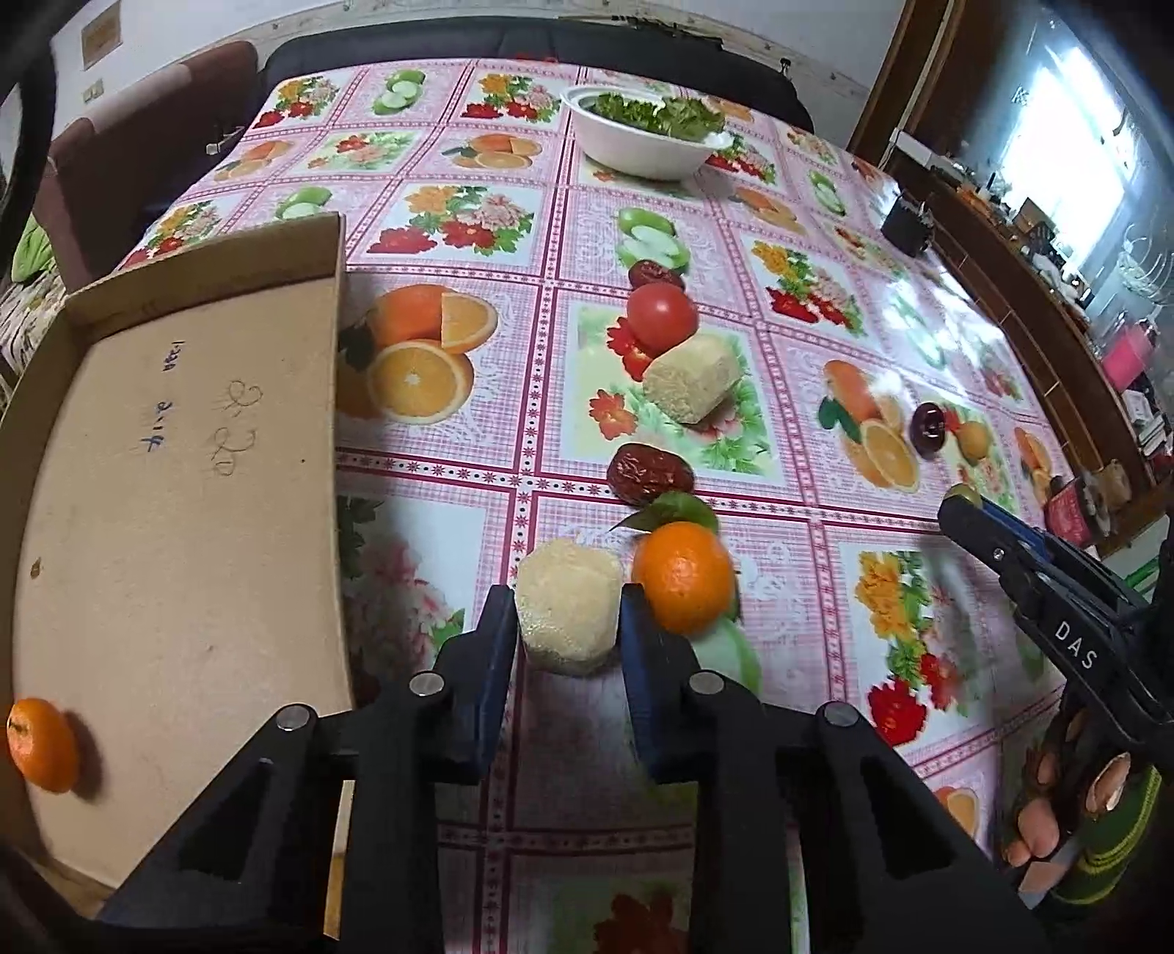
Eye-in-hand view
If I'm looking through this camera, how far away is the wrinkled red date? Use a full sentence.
The wrinkled red date appears at a camera distance of 6.0 in.

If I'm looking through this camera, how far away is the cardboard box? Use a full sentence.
The cardboard box appears at a camera distance of 5.2 in.

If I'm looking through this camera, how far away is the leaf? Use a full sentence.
The leaf appears at a camera distance of 5.7 in.

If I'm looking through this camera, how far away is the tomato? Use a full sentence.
The tomato appears at a camera distance of 7.4 in.

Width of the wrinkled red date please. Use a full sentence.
The real-world width of the wrinkled red date is close to 0.8 in.

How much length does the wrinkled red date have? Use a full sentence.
In real life, the wrinkled red date is about 1.2 in long.

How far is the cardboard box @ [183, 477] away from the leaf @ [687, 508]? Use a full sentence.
The Euclidean distance from the cardboard box to the leaf measures 7.5 in.

